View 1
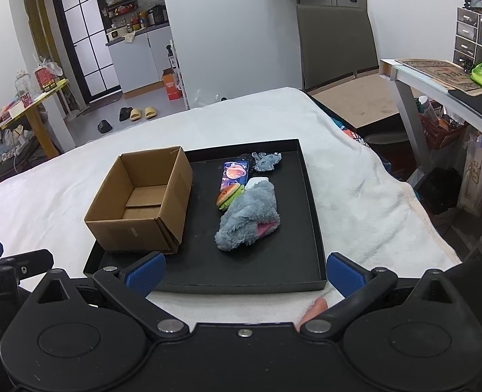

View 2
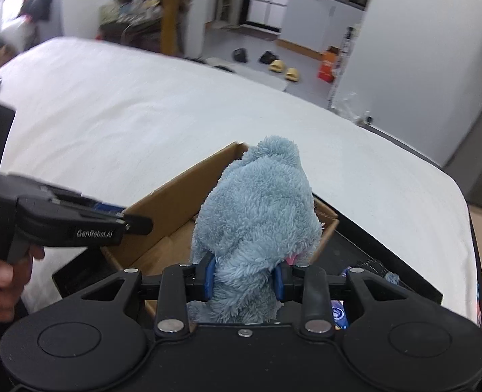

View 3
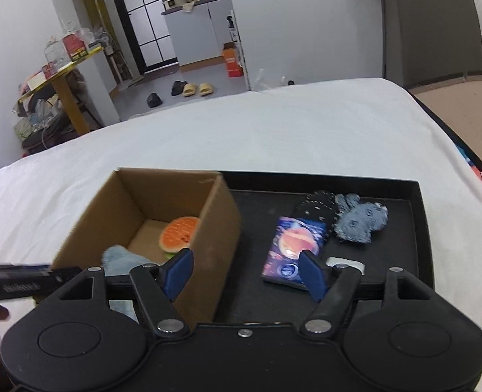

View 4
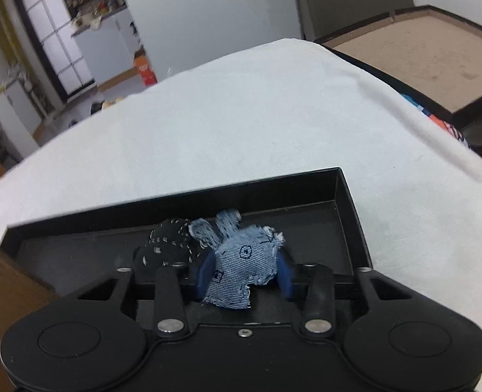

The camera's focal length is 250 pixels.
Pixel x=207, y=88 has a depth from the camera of 0.38 m.
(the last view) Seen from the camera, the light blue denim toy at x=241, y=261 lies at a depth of 0.14 m.
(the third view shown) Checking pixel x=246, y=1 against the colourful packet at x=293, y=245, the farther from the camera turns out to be pixel x=246, y=1.
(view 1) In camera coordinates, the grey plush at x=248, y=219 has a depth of 0.37 m.
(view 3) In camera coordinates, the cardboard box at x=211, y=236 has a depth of 0.22 m.
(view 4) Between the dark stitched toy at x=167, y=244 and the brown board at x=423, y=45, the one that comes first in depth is the dark stitched toy.
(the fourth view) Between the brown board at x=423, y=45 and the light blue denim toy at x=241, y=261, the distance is 0.52 m.
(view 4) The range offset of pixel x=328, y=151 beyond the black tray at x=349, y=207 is 0.08 m.
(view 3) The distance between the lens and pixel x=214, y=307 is 0.23 m.
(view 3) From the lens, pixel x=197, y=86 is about 1.99 m away.
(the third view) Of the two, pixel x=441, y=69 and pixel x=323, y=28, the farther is pixel x=323, y=28.
